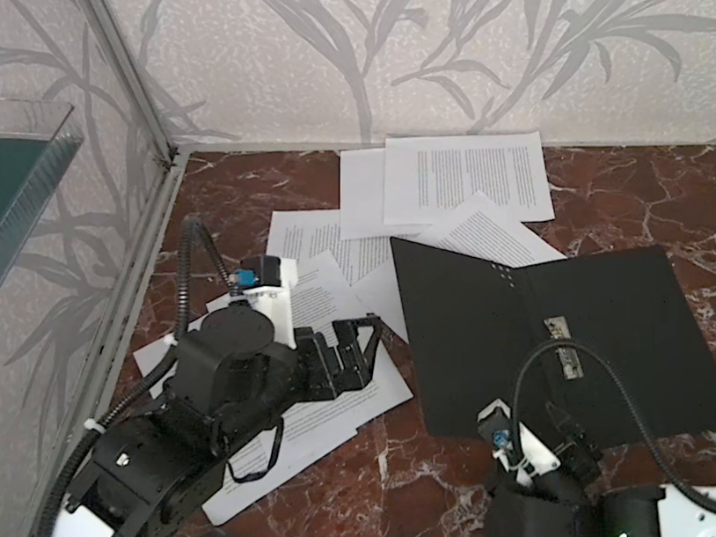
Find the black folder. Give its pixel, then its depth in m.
(609, 337), 0.996 m
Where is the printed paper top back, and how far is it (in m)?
(427, 178), 1.191 m
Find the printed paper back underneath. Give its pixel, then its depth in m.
(362, 174), 1.189 m
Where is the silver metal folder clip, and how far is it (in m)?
(556, 325), 0.995 m
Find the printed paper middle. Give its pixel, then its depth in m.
(295, 237), 1.105 m
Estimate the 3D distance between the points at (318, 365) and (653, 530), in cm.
32.2
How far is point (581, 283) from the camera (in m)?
1.06
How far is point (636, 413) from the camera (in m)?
0.58
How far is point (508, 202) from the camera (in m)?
1.16
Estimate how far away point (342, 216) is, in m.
1.13
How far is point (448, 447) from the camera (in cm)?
87.4
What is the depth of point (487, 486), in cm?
71.5
